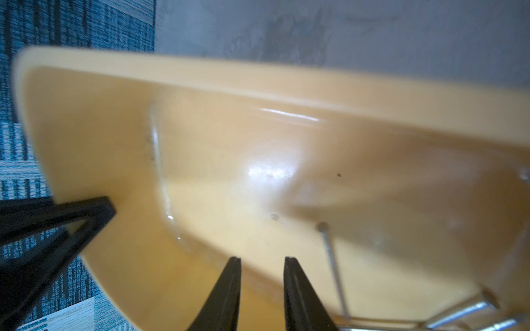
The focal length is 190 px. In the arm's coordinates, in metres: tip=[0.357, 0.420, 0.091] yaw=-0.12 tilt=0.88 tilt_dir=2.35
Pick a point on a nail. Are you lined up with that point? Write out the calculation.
Nail: at (479, 305)
Spot straight below the gripper: (330, 232)
Gap right in the picture: about 0.080 m
Gap up in the picture: about -0.018 m
Picture right, in the arm's axes = (cos(yaw), sin(yaw)) = (cos(-0.12), sin(-0.12)) = (0.993, -0.120)
Picture up, in the arm's axes = (-sin(yaw), cos(yaw)) = (0.120, 0.993)
Move = gap right * picture right + gap up * picture up = 0.080 * (0.993, -0.120) + (-0.018) * (0.120, 0.993) = (0.077, -0.027) m
Goal = tip + move = (0.357, 0.420) + (0.077, -0.027) = (0.434, 0.393) m
Distance to move = sqrt(0.077^2 + (-0.027)^2) = 0.082 m
Lined up (within 0.02 m)? 0.082 >= 0.02, so no
